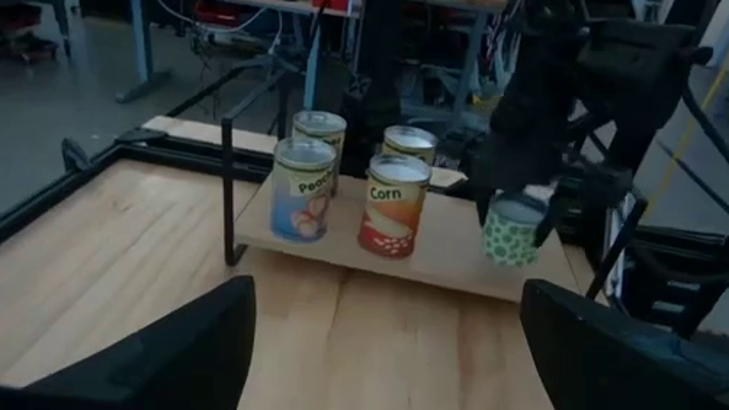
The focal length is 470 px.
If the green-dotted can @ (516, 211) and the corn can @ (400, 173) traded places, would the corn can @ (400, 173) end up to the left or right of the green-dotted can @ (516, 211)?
right
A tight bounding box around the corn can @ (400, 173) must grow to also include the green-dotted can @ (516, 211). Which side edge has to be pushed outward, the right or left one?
right
